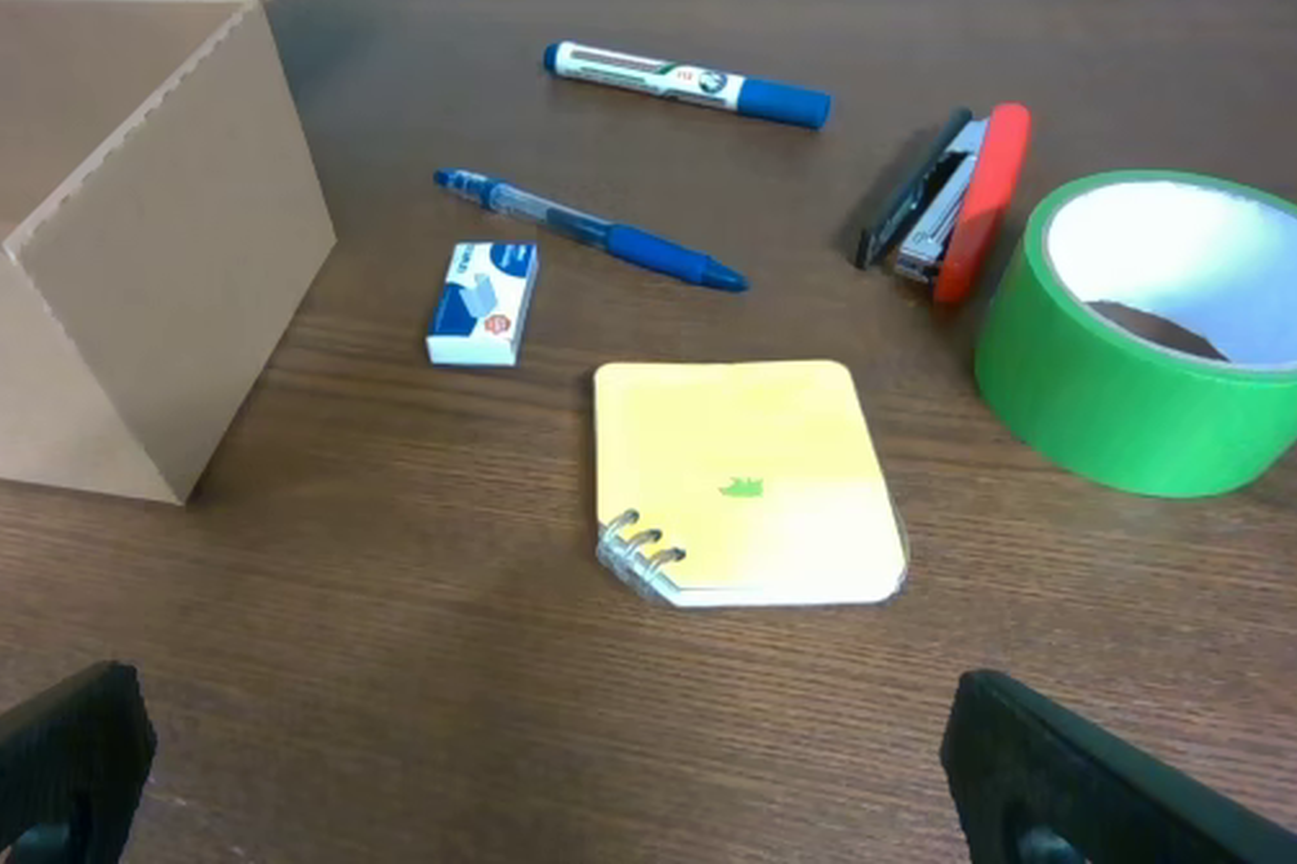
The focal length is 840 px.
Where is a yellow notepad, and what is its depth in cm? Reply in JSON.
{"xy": [738, 460], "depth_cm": 24.5}
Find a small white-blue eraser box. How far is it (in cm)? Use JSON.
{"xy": [480, 318], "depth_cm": 28.9}
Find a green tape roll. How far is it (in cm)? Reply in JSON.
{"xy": [1184, 331], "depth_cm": 28.1}
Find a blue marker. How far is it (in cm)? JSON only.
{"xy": [759, 99], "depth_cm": 37.3}
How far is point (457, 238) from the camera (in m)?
0.343
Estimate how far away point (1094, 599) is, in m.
0.223
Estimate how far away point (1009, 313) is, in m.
0.252
